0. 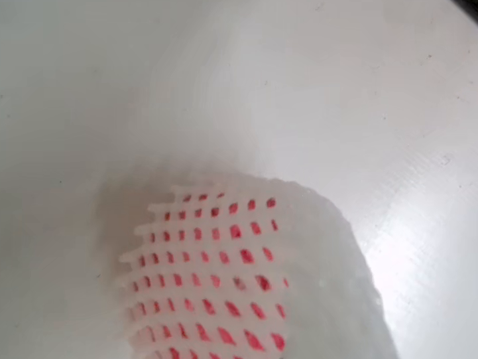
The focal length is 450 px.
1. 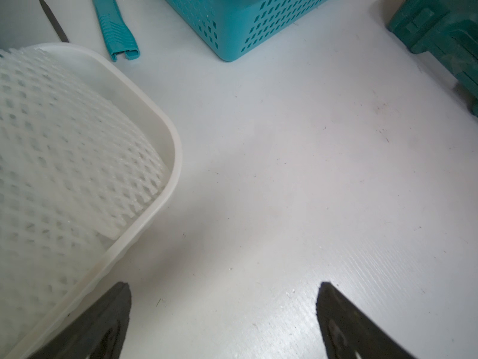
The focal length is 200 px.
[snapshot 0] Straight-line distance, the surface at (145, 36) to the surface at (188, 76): 29 mm.
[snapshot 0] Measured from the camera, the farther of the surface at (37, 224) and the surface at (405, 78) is the surface at (405, 78).
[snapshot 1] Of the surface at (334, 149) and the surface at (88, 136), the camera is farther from the surface at (334, 149).
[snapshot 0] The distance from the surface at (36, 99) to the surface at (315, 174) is 140 mm.
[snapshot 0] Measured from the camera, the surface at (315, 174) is 241 mm away.
